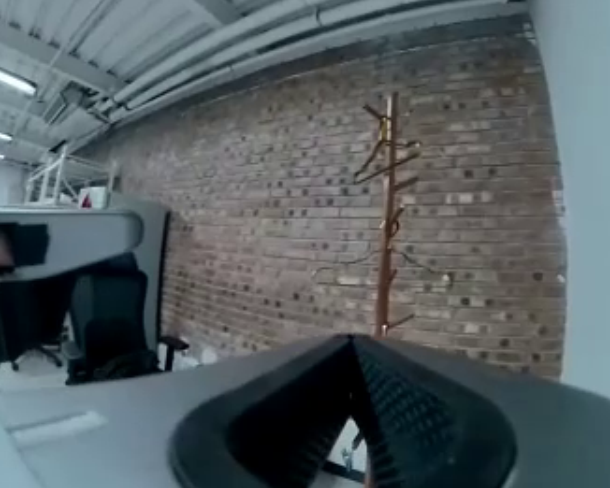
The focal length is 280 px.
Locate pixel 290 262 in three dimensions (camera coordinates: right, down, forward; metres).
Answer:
(-0.078, 0.104, 1.583)

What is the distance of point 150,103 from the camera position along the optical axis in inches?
94.50

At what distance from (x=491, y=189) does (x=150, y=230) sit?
226.1 centimetres

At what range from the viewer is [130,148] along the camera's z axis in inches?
113.27

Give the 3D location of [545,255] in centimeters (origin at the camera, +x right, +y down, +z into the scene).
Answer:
(96.7, 8.0, 91.1)

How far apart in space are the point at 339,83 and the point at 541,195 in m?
1.24

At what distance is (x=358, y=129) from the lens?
55.24 inches

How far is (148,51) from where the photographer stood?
2.18m

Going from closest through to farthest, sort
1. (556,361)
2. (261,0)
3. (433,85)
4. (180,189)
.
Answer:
(556,361), (433,85), (261,0), (180,189)

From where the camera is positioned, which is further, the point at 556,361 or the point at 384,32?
the point at 384,32

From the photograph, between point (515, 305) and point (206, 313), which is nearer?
point (515, 305)

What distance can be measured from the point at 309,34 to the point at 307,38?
2.6 centimetres

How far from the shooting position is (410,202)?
4.062 feet

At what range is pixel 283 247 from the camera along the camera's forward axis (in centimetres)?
161.5

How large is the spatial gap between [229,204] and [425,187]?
1261 mm

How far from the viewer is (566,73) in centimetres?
66.6

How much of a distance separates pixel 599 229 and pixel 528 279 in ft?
1.33

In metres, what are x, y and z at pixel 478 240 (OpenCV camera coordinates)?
(0.732, 0.002, 1.069)

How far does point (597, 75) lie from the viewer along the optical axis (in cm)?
45.2

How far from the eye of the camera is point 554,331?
0.88 meters

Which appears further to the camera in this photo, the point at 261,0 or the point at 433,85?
the point at 261,0

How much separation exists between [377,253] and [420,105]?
30.62 inches

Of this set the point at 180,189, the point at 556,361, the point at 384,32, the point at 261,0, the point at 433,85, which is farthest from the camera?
the point at 180,189
